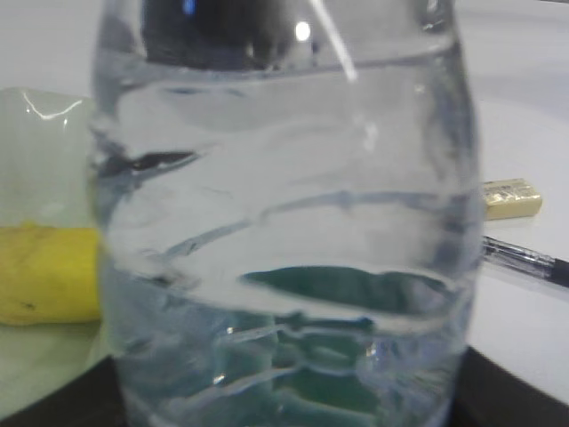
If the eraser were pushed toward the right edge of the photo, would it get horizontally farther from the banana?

yes

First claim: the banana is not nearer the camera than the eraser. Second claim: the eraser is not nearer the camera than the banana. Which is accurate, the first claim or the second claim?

the second claim

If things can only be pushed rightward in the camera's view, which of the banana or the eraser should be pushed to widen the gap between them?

the eraser

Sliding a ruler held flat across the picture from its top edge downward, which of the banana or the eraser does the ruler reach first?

the eraser

